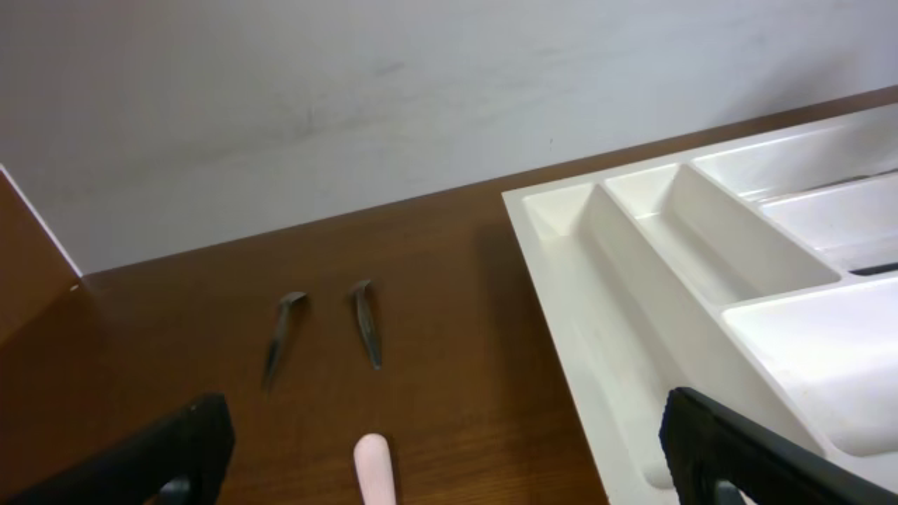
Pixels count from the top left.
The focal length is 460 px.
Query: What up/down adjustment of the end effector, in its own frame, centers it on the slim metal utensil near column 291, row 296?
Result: 17.3 centimeters down.
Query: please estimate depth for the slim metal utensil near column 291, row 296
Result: 46.7 centimeters.
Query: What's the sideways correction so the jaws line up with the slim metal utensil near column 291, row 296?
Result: 16.4 centimeters left.
